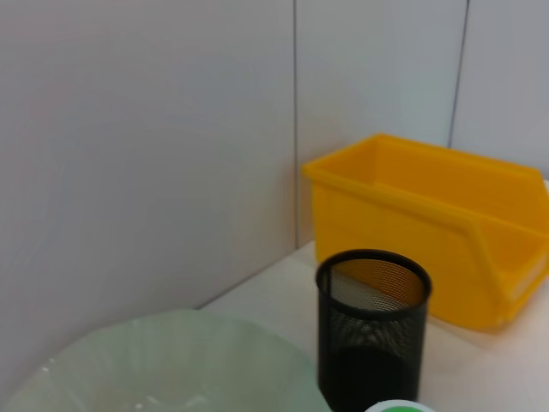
measured depth of the point at (539,227) ... 0.519 meters.
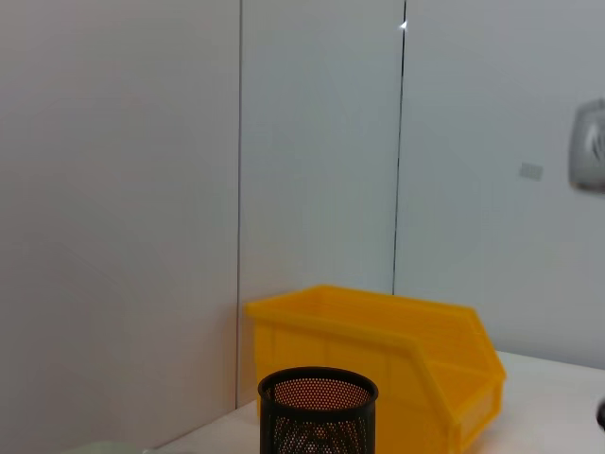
measured depth of the point at (534,120) ... 0.831 meters.
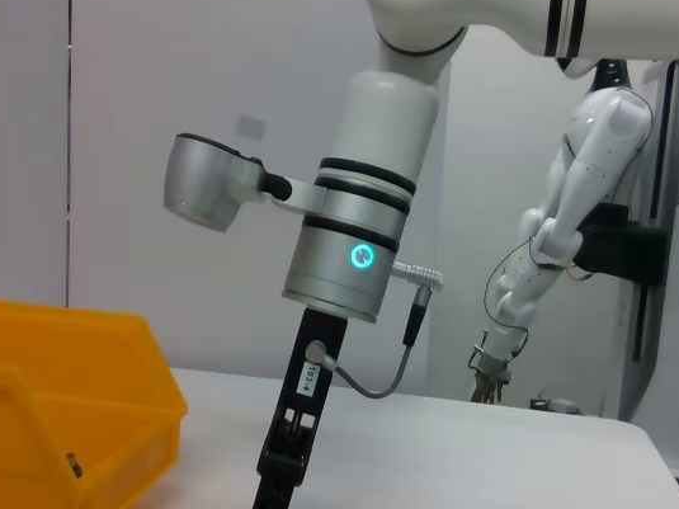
measured depth of the point at (425,215) ... 0.820 meters.
